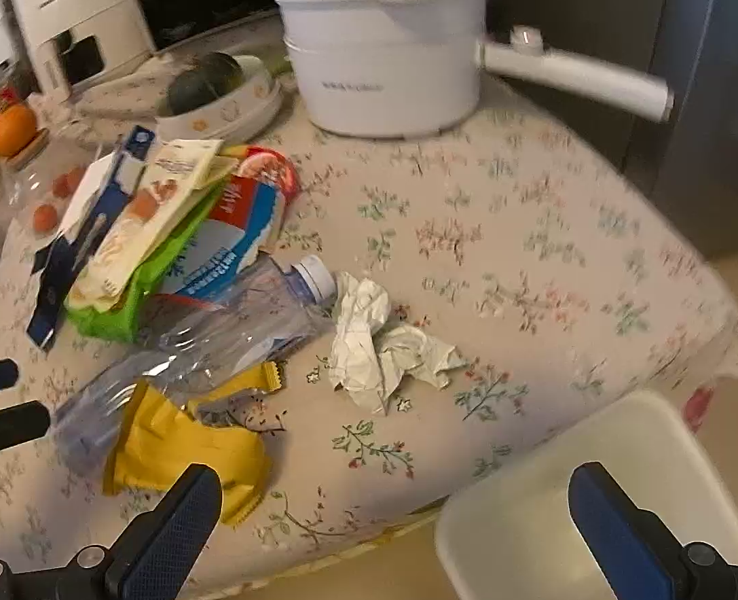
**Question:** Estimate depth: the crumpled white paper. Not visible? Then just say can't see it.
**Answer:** 0.251 m.

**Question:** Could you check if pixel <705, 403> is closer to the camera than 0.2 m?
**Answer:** Nope.

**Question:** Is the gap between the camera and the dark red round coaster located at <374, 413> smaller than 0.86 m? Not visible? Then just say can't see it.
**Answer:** can't see it

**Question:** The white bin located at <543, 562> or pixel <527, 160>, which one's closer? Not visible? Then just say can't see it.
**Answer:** The white bin located at <543, 562>.

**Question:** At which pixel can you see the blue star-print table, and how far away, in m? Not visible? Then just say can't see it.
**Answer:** can't see it

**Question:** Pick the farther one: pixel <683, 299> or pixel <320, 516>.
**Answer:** Pixel <683, 299>.

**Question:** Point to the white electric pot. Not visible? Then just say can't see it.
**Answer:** <388, 54>

